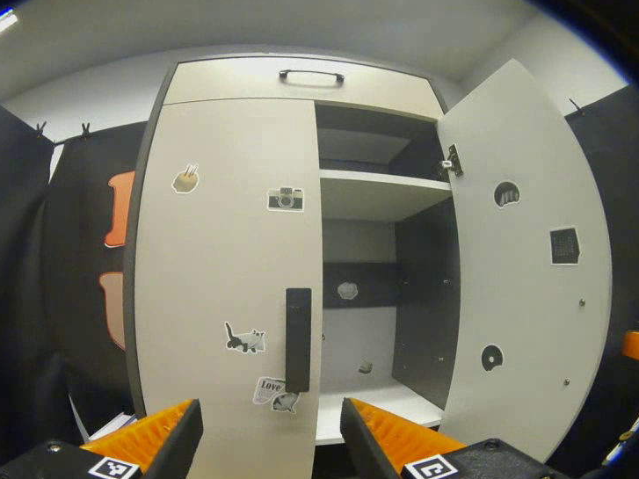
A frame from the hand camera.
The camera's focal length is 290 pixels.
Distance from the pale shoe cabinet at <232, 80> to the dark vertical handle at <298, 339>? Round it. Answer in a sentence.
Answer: The distance is about 49 cm.
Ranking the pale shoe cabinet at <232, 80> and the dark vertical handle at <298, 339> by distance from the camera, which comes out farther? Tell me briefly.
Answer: Probably the pale shoe cabinet.
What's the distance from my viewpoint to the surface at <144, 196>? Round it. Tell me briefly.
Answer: Around 34 cm.
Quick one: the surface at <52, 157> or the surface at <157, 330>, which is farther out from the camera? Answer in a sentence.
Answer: The surface at <52, 157> is the more distant one.
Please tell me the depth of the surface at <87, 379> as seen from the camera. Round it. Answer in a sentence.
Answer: I'd estimate 64 cm.
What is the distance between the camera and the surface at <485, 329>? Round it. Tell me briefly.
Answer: Depth: 35 cm.
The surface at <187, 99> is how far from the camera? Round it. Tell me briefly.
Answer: 39 cm from the camera.
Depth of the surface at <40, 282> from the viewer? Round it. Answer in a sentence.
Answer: It's 62 cm away.
